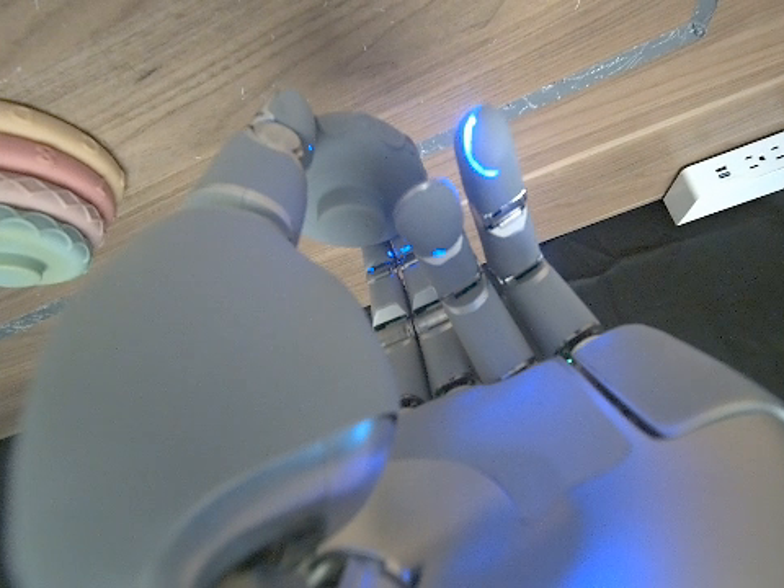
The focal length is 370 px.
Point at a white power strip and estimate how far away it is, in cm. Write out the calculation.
Location: (752, 170)
Edges: (729, 150), (747, 200)
Apparent span = √((747 - 729)² + (200 - 150)²) = 53 px
True span ≈ 6.7 cm
Distance from the camera = focal length × true span / apparent span = 370 × 6.7 / 53 = 46.8 cm
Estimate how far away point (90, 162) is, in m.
0.224
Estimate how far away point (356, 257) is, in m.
0.437
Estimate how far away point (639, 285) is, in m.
0.499
